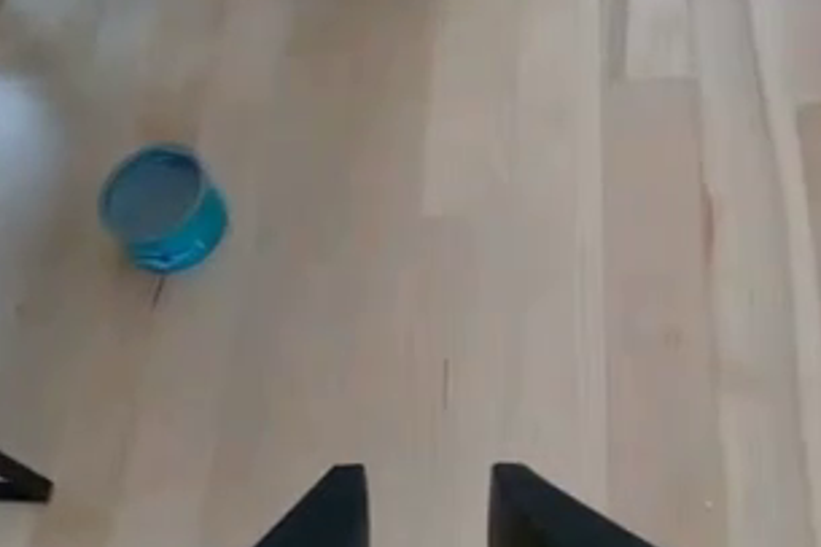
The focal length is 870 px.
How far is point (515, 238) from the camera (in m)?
0.447
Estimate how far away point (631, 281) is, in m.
0.420
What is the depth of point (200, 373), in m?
0.460
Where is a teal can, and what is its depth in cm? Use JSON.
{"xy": [160, 200], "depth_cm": 48.0}
